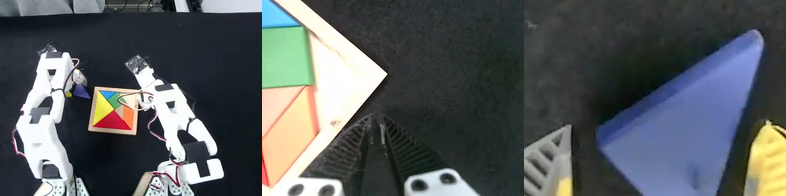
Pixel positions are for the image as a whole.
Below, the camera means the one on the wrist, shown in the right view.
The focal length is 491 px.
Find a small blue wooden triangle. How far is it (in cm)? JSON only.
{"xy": [685, 138], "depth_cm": 12.1}
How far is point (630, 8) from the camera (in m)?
0.110
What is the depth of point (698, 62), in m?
0.116
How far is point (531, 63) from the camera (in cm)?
11.6
